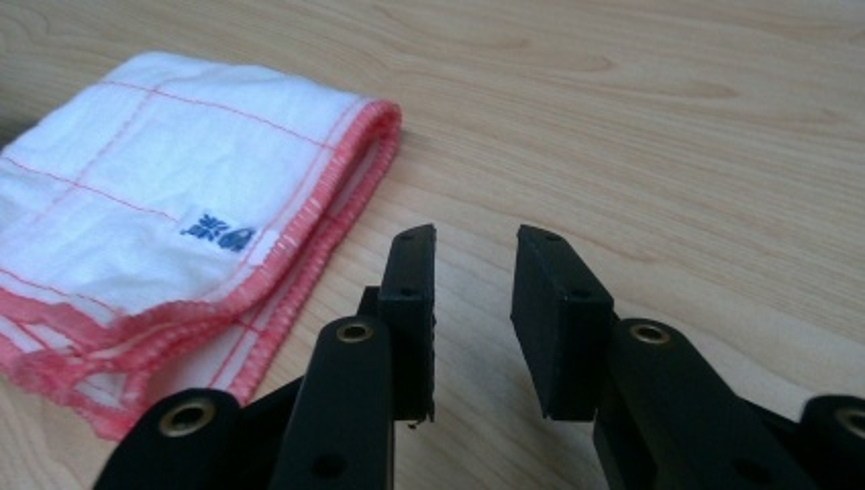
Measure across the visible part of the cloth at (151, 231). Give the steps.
Physical size ≈ 13.5 cm
Endpoints: (52, 398), (251, 65)
Apparent size = √((251 - 52)² + (398 - 65)²) = 388 px
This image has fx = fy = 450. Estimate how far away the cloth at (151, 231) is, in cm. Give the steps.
Distance = focal length × physical size / apparent size = 450 × 13.5 / 388 = 15.7 cm
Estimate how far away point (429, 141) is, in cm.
18.1
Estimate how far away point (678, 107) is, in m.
0.177
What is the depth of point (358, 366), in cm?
6.4
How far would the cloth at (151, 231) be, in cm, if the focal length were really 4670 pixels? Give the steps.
Distance = focal length × physical size / apparent size = 4670 × 13.5 / 388 = 162.5 cm
